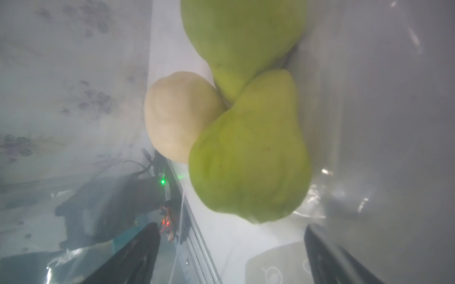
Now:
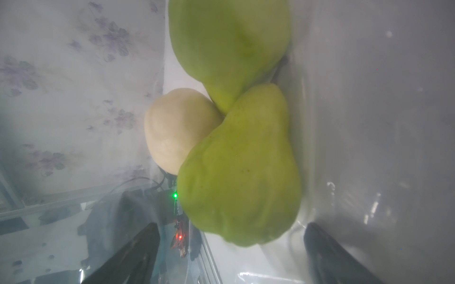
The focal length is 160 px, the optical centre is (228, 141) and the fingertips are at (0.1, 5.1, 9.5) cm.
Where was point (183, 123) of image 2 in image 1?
[188, 107]
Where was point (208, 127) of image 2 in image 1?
[212, 113]
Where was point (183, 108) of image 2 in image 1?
[188, 92]
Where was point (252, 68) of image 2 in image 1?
[270, 53]
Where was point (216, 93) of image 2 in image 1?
[226, 77]
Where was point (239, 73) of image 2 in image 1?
[256, 57]
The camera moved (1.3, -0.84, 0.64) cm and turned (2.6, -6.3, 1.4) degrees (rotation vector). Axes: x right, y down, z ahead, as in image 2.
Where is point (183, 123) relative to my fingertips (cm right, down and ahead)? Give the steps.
Match in image 1: (188, 107)
Lens distortion: small
Without the rotation = (188, 107) rotated by (-2.6, 6.3, -1.4) degrees = (206, 116)
Shift in x = 206 - 183 = 23 px
Pixels from centre = 206 - 228 = -22 px
Depth = (focal length * move right - pixels from centre * move ahead) / shift = (160 * 1.3 - (-22) * 0.64) / 23 = (208 - (-14.08)) / 23 = 222.08 / 23 = 9.7 cm
Right of the camera = (x - centre x) * depth / focal length = (183 - 228) * 9.7 / 160 = -2.7 cm
Down from the camera = (y - centre y) * depth / focal length = (123 - 141) * 9.7 / 160 = -1.1 cm
From the fingertips = (right, down, depth) - fingertips = (-2.7, -1.1, 9.7) - (0.1, 5.1, 9.5) = (-2.8, -6.2, 0.2) cm
If I closed now, would that point be between the fingertips? no
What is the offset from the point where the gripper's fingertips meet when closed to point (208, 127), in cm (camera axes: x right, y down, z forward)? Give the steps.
Match in image 1: (212, 113)
Lens distortion: small
Without the rotation = (212, 113) rotated by (-2.6, 6.3, -1.4) degrees = (229, 121)
Shift in x = 229 - 208 = 21 px
Pixels from centre = 229 - 228 = 1 px
Depth = (focal length * move right - pixels from centre * move ahead) / shift = (160 * 1.3 - 1 * 0.64) / 21 = (208 - 0.64) / 21 = 207.36 / 21 = 9.9 cm
Right of the camera = (x - centre x) * depth / focal length = (208 - 228) * 9.9 / 160 = -1.2 cm
Down from the camera = (y - centre y) * depth / focal length = (127 - 141) * 9.9 / 160 = -0.9 cm
From the fingertips = (right, down, depth) - fingertips = (-1.2, -0.9, 9.9) - (0.1, 5.1, 9.5) = (-1.3, -6.0, 0.4) cm
If I closed now, would that point be between the fingertips? no
